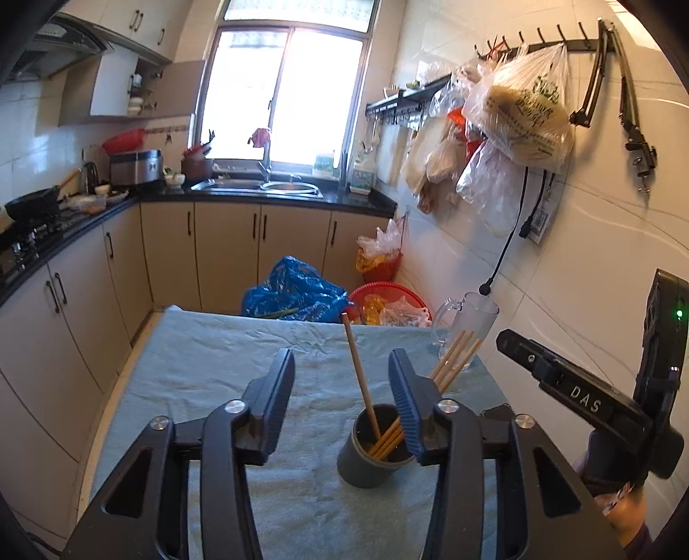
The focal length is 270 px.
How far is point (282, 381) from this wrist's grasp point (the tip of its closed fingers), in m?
0.041

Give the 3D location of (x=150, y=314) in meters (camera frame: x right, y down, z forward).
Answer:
(-1.234, 0.178, 1.368)

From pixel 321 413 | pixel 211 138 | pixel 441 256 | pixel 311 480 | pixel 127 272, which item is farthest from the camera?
pixel 211 138

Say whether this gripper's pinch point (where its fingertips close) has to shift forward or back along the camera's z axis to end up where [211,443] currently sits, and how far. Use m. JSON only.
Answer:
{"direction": "back", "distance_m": 0.071}

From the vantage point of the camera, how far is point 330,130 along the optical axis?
1.658m

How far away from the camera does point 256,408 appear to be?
0.256ft

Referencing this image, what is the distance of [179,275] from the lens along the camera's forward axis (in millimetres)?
1341

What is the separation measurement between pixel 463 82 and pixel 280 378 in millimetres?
850

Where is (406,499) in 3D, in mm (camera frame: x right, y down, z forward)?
(84, 278, 256)

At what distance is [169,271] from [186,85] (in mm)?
1307

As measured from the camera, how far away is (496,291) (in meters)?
0.660

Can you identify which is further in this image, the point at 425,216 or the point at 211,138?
the point at 211,138

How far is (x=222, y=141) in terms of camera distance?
5.075 feet

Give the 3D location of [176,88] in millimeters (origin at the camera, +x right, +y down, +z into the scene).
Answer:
(-1153, -1376, 1163)

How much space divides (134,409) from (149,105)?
201.1 cm

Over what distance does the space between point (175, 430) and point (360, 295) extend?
900 mm

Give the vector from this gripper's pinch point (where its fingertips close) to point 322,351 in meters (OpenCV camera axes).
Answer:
(-0.038, 0.087, 0.355)

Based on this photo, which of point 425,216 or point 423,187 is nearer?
point 423,187

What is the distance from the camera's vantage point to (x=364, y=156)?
5.197 feet

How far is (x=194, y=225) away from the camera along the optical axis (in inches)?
47.93

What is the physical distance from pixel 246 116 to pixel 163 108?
25.46 inches

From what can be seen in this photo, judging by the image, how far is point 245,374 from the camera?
0.398 metres

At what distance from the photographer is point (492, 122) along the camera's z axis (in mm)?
416

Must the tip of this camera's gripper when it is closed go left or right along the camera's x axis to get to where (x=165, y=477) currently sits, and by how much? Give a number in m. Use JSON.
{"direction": "left", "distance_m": 0.048}

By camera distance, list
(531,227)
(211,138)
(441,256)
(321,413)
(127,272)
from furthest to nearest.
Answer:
(211,138) > (127,272) > (441,256) > (531,227) > (321,413)

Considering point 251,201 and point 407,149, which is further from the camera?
point 251,201

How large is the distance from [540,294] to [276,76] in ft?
6.490
